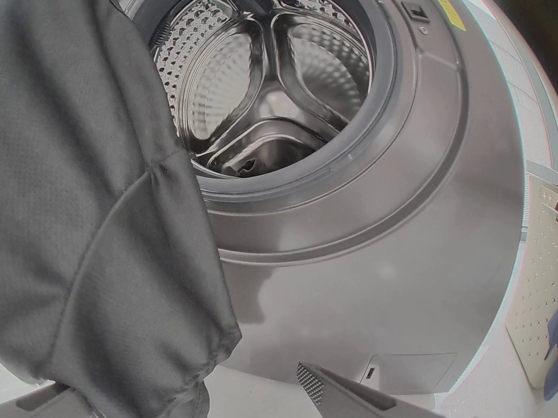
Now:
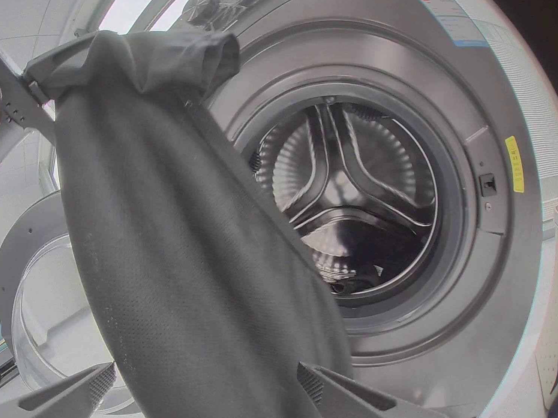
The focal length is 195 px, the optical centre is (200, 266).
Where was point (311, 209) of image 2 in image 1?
[240, 125]
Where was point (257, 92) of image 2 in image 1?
out of view
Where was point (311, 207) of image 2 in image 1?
[240, 123]
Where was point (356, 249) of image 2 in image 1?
hidden
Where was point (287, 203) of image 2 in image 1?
[217, 121]
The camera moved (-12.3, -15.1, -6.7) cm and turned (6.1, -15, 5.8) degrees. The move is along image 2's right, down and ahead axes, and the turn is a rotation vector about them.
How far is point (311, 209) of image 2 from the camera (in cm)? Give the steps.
Match in image 1: (240, 125)
Lens distortion: too large to triangulate
Depth by eye ≈ 45.0 cm
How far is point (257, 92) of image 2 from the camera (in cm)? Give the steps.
Match in image 1: out of view, so can't triangulate
Depth by eye ≈ 17.9 cm
